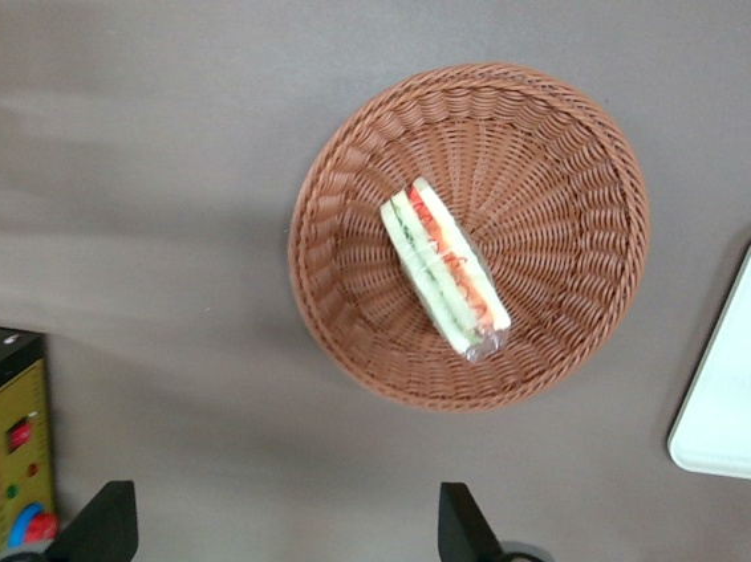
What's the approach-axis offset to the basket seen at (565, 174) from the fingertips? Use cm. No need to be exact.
30
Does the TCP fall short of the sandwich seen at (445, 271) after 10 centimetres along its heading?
yep
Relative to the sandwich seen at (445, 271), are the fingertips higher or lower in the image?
lower
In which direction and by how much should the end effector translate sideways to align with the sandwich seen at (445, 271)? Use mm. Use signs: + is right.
102
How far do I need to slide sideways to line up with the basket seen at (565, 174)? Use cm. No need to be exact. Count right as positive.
22
